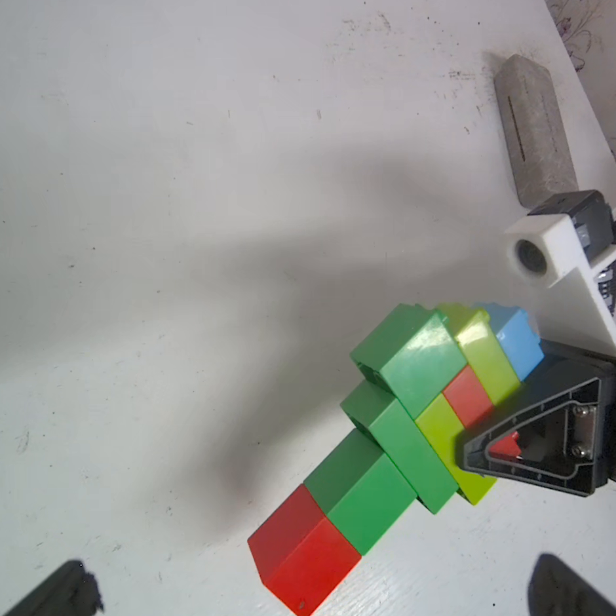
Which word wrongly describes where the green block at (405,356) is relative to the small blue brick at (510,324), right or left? Right
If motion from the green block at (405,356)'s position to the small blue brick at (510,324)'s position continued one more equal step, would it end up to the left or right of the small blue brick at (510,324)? Right
